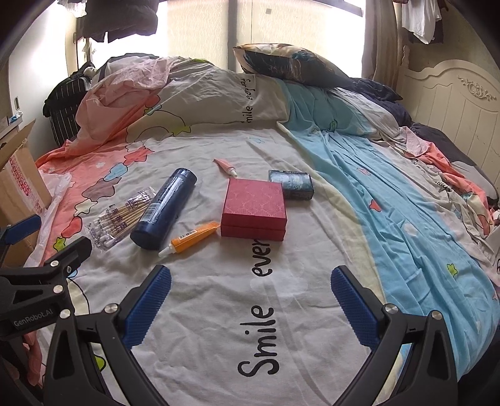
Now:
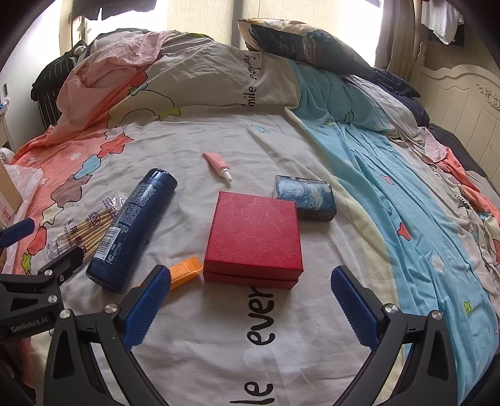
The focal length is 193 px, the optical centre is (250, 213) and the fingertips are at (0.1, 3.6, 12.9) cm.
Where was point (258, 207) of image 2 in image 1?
[256, 186]
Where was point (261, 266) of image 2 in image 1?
[260, 217]
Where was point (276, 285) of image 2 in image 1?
[271, 236]
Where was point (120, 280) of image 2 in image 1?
[159, 236]
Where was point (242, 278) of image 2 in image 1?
[247, 228]
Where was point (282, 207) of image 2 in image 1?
[272, 186]
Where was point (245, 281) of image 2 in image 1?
[249, 232]
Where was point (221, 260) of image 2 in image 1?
[233, 213]
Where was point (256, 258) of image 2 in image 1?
[256, 212]
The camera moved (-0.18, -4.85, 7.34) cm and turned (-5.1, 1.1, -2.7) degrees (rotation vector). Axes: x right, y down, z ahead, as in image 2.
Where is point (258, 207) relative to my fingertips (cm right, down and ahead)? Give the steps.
In image 1: (256, 186)
Lens distortion: small
With the camera's turn undone = (256, 186) rotated by (5.1, -1.1, 2.7) degrees = (254, 168)
Parallax in y = 168 - 207 = -39 px
Pixels from centre = 168 - 213 = -45 px
Depth = (focal length * move down - pixels from centre * move ahead) / parallax = (193 * (-4.85) - (-45) * 7.34) / (-39) = (-936.05 - (-330.3)) / (-39) = -605.75 / (-39) = 15.5 cm
Right of the camera = (x - centre x) * depth / focal length = (258 - 250) * 15.5 / 193 = 0.6 cm
Down from the camera = (y - centre y) * depth / focal length = (207 - 213) * 15.5 / 193 = -0.5 cm
Offset = (right, down, depth) - fingertips = (0.6, -0.5, 15.5) - (0.1, 3.6, 12.9) = (0.5, -4.1, 2.6) cm
If I closed now, would that point be between the fingertips? no
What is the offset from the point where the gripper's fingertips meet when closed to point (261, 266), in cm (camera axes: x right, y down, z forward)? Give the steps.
In image 1: (260, 217)
Lens distortion: small
With the camera's turn undone = (260, 217) rotated by (5.1, -1.1, 2.7) degrees = (257, 200)
Parallax in y = 200 - 266 = -66 px
Pixels from centre = 200 - 213 = -13 px
Depth = (focal length * move down - pixels from centre * move ahead) / parallax = (193 * (-4.85) - (-13) * 7.34) / (-66) = (-936.05 - (-95.42)) / (-66) = -840.63 / (-66) = 12.7 cm
Right of the camera = (x - centre x) * depth / focal length = (261 - 250) * 12.7 / 193 = 0.7 cm
Down from the camera = (y - centre y) * depth / focal length = (266 - 213) * 12.7 / 193 = 3.5 cm
Offset = (right, down, depth) - fingertips = (0.7, 3.5, 12.7) - (0.1, 3.6, 12.9) = (0.6, -0.1, -0.2) cm
If I closed now, would that point be between the fingertips? yes
